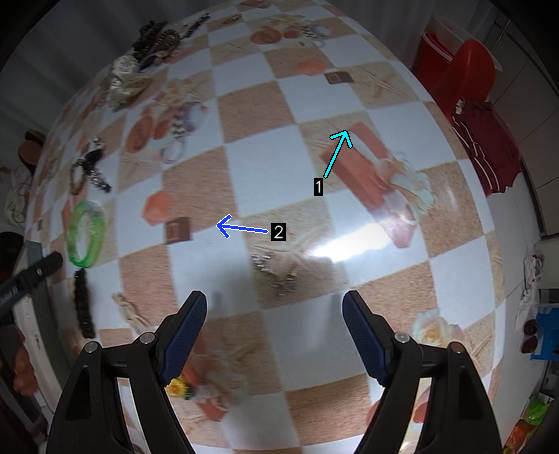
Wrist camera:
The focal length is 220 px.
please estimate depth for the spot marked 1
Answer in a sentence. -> In camera coordinates, the spot marked 1 has a depth of 152 millimetres.
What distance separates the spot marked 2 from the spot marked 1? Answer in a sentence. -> Between the spot marked 2 and the spot marked 1, the distance is 125 millimetres.
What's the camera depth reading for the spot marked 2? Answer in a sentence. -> From the viewpoint of this photo, the spot marked 2 is 156 millimetres away.
